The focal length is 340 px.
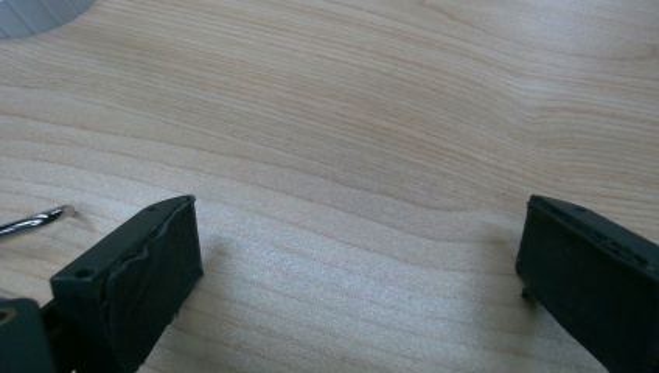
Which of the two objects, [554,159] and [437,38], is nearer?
[554,159]

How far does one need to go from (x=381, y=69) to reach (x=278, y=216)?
72mm

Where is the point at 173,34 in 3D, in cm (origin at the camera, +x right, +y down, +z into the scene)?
(-6.5, -6.3, 14.1)

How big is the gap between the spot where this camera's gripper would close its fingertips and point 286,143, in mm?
32

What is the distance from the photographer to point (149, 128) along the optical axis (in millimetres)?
119

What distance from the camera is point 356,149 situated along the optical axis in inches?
4.54

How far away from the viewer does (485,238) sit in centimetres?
10.2

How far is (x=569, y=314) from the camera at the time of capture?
0.070 meters

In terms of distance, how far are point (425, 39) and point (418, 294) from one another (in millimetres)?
103

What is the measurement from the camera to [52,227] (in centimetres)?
10.2

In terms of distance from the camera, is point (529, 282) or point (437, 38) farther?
point (437, 38)

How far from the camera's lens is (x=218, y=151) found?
0.115 meters

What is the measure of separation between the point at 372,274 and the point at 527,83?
9.8cm

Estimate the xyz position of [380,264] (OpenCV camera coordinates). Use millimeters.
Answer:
(15, 23, 98)

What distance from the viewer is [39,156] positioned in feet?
0.373

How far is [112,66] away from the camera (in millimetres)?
133

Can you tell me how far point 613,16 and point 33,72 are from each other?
24.3cm

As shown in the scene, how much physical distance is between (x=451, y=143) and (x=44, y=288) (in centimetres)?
13.2

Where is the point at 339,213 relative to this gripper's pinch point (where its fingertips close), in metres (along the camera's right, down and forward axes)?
(-0.006, 0.002, -0.008)

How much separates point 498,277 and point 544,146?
0.052 metres

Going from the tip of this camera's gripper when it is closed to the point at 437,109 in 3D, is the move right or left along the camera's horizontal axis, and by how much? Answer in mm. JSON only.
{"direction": "right", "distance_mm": 31}

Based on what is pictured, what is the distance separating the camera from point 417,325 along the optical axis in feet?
0.297

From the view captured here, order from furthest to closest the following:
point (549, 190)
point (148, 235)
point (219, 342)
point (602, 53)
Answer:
point (602, 53) → point (549, 190) → point (219, 342) → point (148, 235)

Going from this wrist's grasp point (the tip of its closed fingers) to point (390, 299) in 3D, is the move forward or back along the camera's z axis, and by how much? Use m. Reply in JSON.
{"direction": "back", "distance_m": 0.019}

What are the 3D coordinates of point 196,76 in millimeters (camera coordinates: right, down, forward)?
(-51, -42, 130)

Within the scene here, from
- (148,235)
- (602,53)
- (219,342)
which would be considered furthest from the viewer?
(602,53)

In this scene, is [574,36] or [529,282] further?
[574,36]
